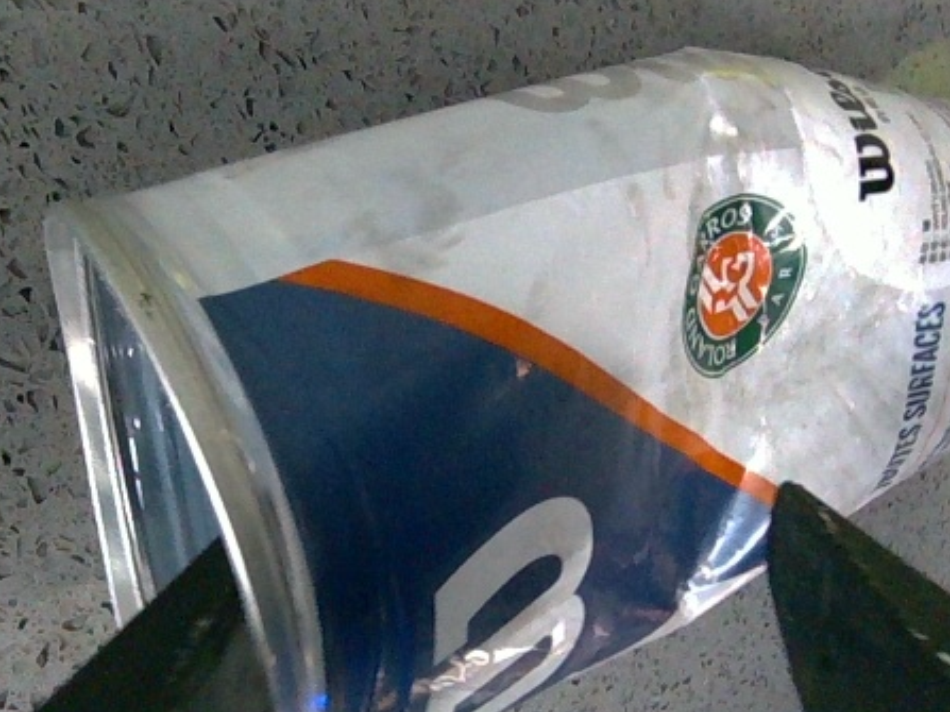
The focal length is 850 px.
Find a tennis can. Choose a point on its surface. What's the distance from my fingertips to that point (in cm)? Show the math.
Where the fingertips would meet: pixel (522, 518), depth ≈ 10.2 cm
Tennis can: pixel (577, 370), depth ≈ 9.8 cm
Ahead = object depth − fingertip depth = 9.8 − 10.2 = -0.4 cm
Right of the fingertips ≈ 0.6 cm
Down from the fingertips ≈ -1.8 cm
Distance = √(ahead² + right² + down²) = √((-0.4)² + 0.6² + (-1.8)²) = 1.9 cm
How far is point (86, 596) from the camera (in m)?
0.131
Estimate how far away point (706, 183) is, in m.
0.112
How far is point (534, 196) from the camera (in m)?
0.099
